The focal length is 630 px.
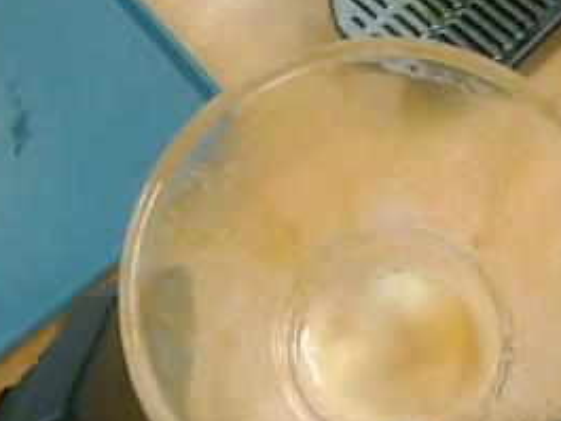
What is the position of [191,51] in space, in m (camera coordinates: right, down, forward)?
(-0.037, -0.069, 0.302)

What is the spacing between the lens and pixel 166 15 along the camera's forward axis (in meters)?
0.312

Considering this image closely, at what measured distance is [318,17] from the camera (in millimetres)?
294

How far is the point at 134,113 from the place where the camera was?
0.962 feet

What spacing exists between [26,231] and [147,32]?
0.101m

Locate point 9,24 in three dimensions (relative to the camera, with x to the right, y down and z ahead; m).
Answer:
(-0.120, -0.082, 0.325)

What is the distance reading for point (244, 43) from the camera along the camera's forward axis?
297 mm

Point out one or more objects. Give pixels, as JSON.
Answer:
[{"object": "cup", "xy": [382, 273]}]

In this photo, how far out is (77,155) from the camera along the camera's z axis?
11.48 inches

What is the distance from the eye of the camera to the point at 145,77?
0.980 ft

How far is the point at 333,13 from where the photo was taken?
264mm

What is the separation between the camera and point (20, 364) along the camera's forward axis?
264mm
